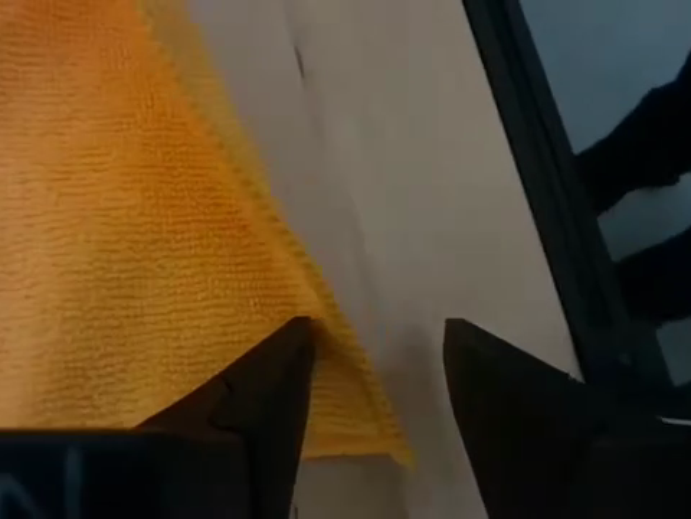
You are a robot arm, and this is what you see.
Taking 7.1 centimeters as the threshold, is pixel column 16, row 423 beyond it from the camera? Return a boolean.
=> True
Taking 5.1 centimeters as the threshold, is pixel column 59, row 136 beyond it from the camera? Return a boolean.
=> True
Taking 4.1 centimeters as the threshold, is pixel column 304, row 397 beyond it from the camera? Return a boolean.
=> True
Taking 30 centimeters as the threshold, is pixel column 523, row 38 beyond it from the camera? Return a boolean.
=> False
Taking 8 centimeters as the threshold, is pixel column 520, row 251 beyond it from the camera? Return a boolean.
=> True
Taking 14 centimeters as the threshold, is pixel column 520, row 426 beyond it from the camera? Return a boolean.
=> False
